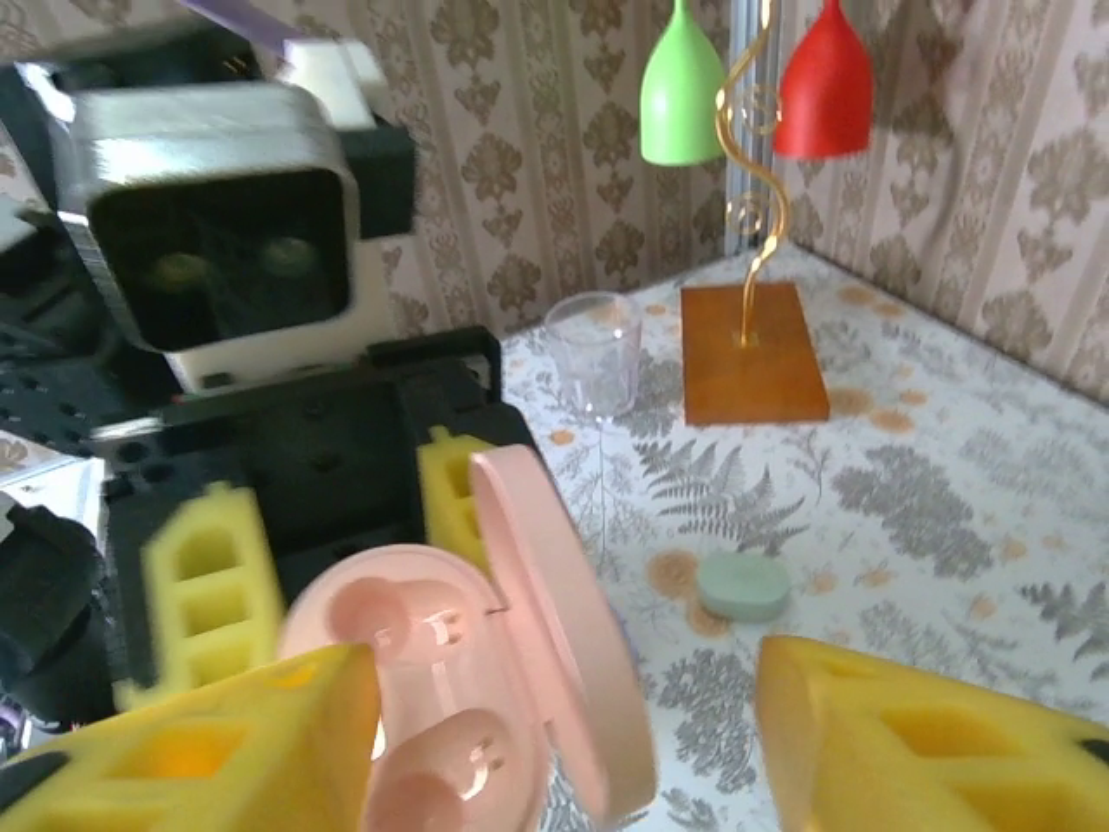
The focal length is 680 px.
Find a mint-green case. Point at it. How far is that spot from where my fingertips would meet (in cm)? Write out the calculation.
Where the fingertips would meet: at (568, 673), depth ≈ 9.3 cm
Mint-green case: at (745, 585), depth ≈ 43.2 cm
Ahead = object depth − fingertip depth = 43.2 − 9.3 = 33.9 cm
Right of the fingertips ≈ 11.8 cm
Down from the fingertips ≈ 7.3 cm
Total distance = √(ahead² + right² + down²) = √(33.9² + 11.8² + 7.3²) = 36.6 cm
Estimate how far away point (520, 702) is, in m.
0.11
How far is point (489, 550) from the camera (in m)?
0.13
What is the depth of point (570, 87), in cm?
70.5
